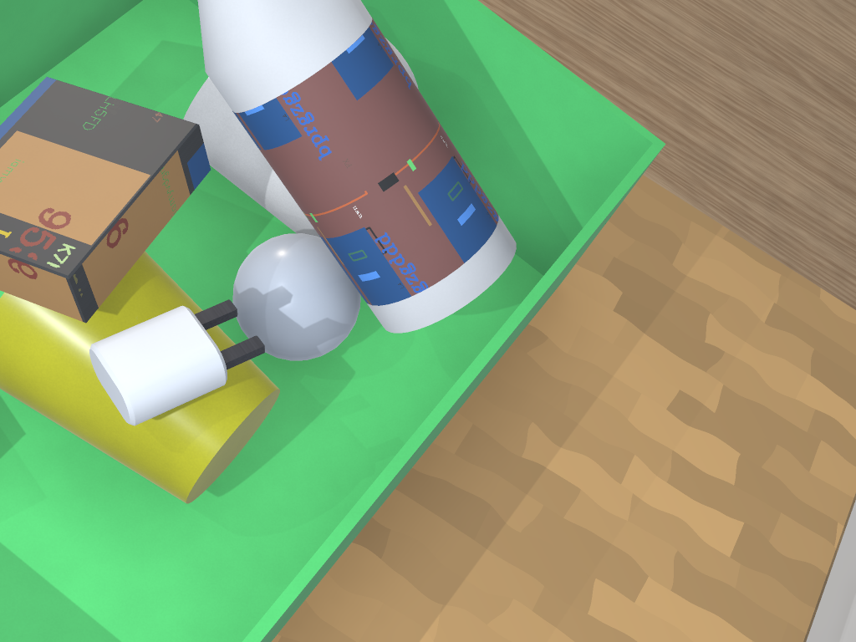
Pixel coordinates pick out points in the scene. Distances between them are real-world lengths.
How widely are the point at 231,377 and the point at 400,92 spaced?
0.131 meters

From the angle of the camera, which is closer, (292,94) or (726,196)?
(292,94)

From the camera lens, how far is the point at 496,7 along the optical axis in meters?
2.170

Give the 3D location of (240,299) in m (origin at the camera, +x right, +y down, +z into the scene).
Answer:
(-0.082, -0.009, 0.657)

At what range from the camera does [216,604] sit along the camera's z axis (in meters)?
0.619

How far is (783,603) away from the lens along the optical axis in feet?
2.339

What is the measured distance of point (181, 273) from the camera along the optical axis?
2.276ft

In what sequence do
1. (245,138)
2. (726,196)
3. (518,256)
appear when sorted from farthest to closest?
(726,196)
(518,256)
(245,138)

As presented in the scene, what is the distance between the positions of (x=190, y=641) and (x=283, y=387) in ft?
0.416

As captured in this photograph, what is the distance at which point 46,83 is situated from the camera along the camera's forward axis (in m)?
0.602

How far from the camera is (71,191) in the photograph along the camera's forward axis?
0.562 m

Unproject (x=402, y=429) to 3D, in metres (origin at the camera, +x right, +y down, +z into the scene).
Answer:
(-0.012, 0.049, 0.690)

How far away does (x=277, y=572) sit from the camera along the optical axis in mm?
635

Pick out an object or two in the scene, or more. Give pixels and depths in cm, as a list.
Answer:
- ball [295, 298]: 64.5 cm

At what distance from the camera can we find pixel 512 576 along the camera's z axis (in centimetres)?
67.3

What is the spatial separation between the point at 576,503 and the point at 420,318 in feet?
0.450

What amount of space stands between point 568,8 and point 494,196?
153.6cm

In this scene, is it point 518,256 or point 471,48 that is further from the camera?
point 518,256
